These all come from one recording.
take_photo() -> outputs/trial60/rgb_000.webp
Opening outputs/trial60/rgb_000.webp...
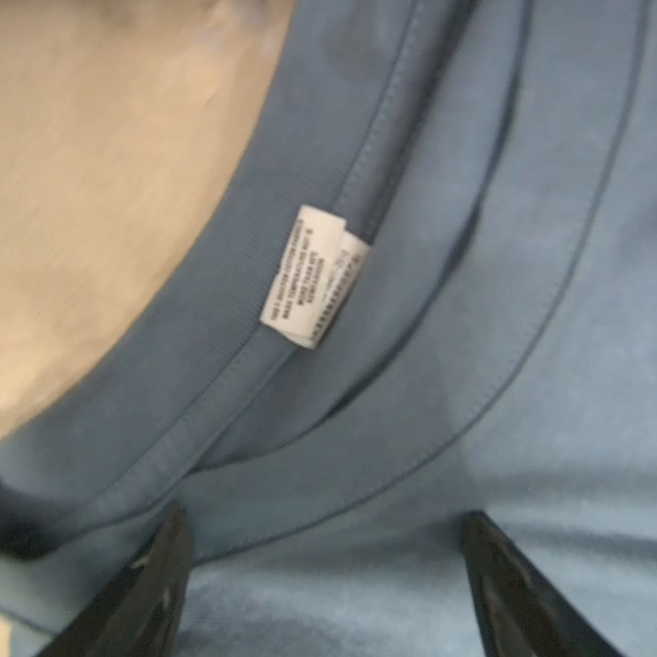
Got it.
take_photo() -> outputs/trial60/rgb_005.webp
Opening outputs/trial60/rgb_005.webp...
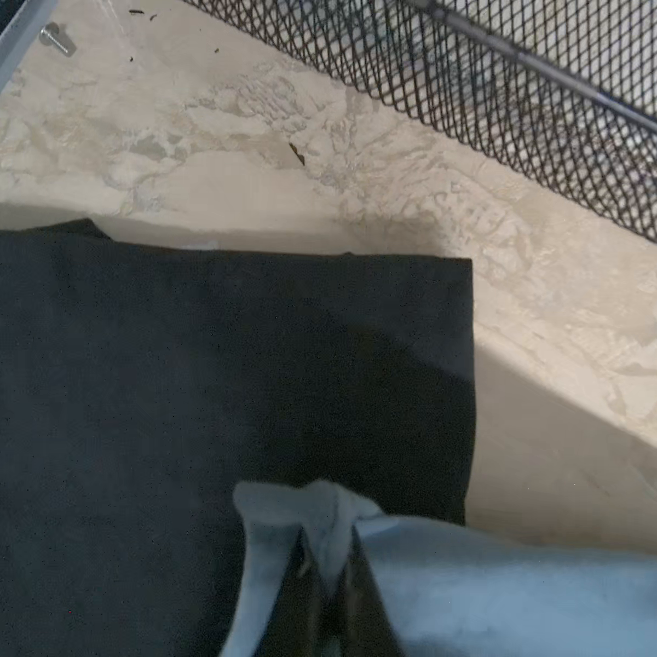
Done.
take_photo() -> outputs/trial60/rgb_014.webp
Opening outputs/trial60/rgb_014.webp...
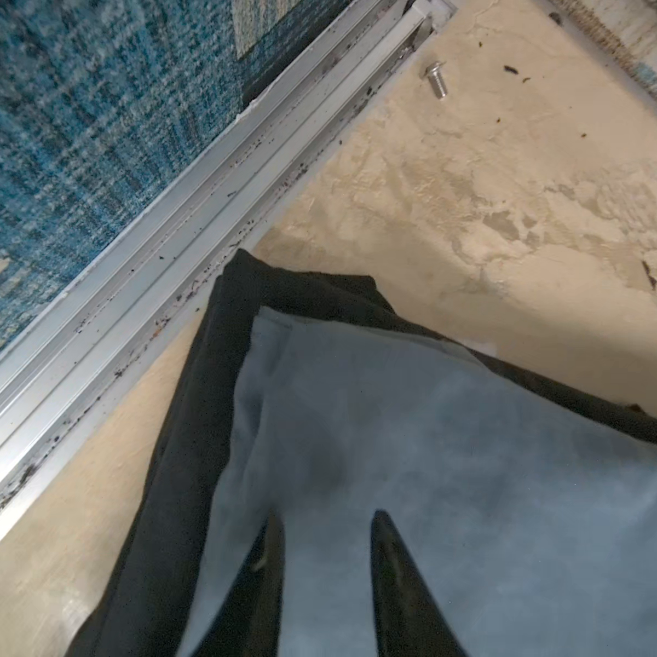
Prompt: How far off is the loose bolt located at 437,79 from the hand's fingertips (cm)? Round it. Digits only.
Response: 20

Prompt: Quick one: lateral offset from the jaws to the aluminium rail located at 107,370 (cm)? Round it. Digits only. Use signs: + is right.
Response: -10

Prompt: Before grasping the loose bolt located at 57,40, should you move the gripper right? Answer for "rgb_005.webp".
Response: no

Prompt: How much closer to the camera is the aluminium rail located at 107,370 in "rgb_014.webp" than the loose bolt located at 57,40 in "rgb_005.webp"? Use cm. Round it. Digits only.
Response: 4

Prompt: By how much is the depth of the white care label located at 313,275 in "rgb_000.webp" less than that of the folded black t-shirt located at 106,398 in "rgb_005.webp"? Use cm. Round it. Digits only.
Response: 7

